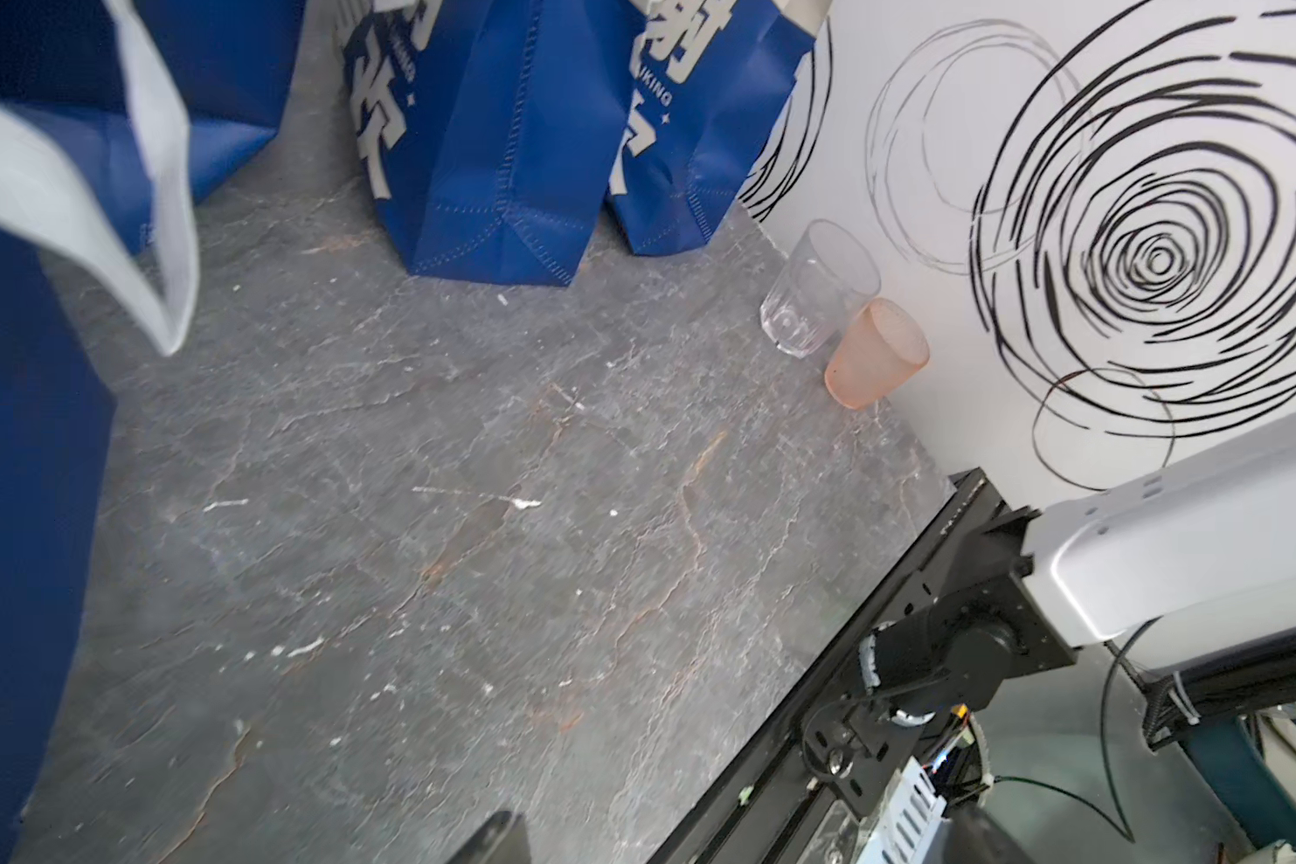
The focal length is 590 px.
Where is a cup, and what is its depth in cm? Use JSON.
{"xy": [883, 352], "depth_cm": 51.5}
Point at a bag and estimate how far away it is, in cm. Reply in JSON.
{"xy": [487, 148], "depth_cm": 33.4}
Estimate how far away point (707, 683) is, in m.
0.361
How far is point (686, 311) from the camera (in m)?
0.513
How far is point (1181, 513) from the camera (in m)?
0.267
